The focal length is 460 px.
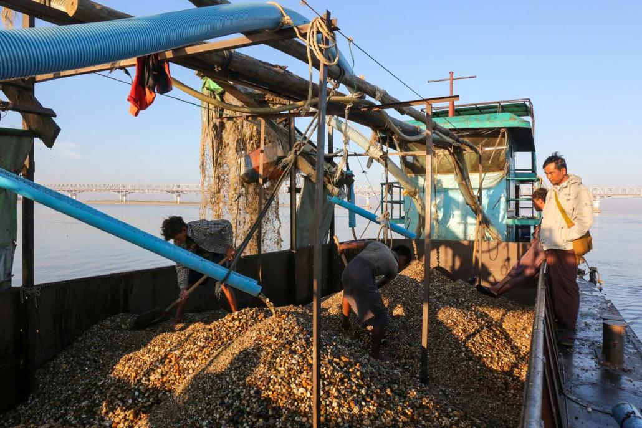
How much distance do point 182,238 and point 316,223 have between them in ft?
9.18

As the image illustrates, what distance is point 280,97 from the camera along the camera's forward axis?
15.2 ft

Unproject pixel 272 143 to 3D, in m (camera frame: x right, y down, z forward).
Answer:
(-0.69, -1.01, 6.57)

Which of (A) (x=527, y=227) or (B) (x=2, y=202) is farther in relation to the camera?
(A) (x=527, y=227)

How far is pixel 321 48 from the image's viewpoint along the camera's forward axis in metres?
3.05

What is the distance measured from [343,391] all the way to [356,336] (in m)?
1.68

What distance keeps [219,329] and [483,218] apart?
6.09 meters

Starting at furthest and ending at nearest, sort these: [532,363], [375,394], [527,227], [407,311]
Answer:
[527,227]
[407,311]
[375,394]
[532,363]

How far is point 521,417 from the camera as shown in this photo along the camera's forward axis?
1583mm

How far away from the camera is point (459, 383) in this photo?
4.25 m

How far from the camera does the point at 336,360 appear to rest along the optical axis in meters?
3.63

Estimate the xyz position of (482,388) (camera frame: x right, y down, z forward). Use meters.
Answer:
(1.46, 1.58, 4.16)

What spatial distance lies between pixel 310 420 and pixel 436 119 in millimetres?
8331

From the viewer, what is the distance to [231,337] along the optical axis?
13.8 feet

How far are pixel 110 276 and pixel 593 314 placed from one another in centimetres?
554

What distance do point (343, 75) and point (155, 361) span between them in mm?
2889

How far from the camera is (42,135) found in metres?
3.92

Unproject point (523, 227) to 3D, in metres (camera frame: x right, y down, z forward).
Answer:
(5.03, 0.32, 11.41)

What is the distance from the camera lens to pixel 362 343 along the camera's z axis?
4703 millimetres

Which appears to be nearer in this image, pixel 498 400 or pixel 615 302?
pixel 498 400

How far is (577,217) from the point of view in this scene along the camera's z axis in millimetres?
4234

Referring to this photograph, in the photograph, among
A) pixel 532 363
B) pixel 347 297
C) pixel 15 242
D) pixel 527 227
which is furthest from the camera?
pixel 527 227

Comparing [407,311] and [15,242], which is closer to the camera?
[15,242]
